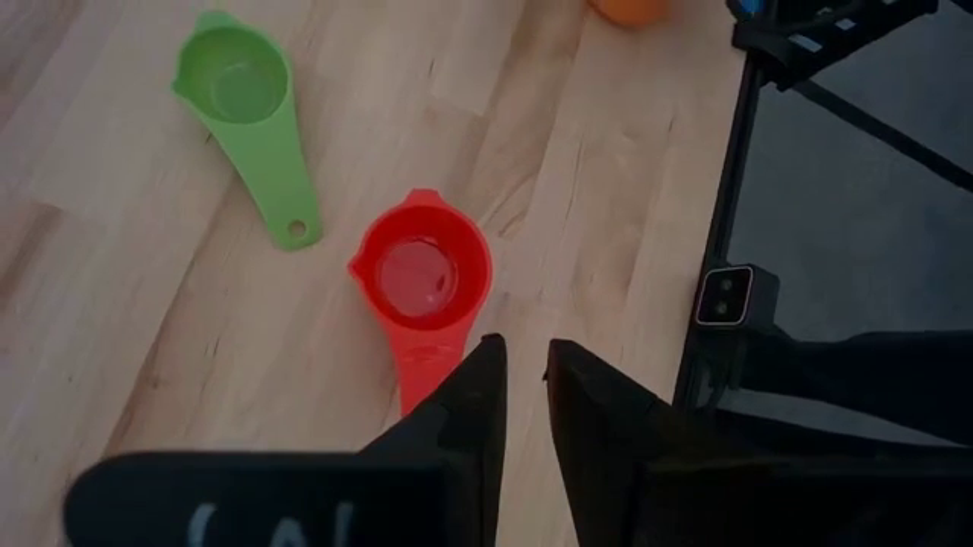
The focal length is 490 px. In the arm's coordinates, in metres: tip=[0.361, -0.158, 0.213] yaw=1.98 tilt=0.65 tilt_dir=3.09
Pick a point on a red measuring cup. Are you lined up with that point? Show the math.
Red measuring cup: pixel (420, 266)
Where the gripper would land if lowered vertically: (408, 381)
Offset right in the image: about 0.010 m
Offset up in the image: about 0.073 m
Image right, in the arm's axes = (cos(yaw), sin(yaw)) = (cos(1.98), sin(1.98)) = (-0.398, 0.917)
Image up, in the arm's axes = (-sin(yaw), cos(yaw)) = (-0.917, -0.398)
Move = offset right * image right + offset up * image up = 0.010 * (-0.398, 0.917) + 0.073 * (-0.917, -0.398) = (-0.071, -0.020) m
Target = tip + move = (0.361, -0.158) + (-0.071, -0.020) = (0.290, -0.178) m
Distance to move = sqrt((-0.071)^2 + (-0.020)^2) = 0.074 m
Lined up (within 0.02 m)? 0.074 >= 0.02, so no
